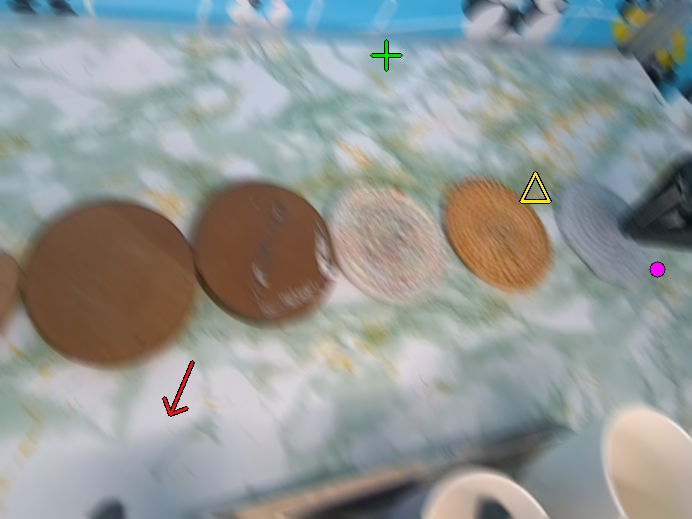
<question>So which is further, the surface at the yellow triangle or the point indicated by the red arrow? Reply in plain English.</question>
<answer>That would be the surface at the yellow triangle.</answer>
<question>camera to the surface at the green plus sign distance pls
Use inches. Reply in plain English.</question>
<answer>22.7 inches or so.</answer>
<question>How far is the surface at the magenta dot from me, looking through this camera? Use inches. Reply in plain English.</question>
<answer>22.9 inches from the camera.</answer>
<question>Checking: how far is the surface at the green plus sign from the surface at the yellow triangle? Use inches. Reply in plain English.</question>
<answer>I get 7.8 inches.</answer>
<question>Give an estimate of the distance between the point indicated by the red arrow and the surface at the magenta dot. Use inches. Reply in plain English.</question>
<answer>Approximately 19.1 inches.</answer>
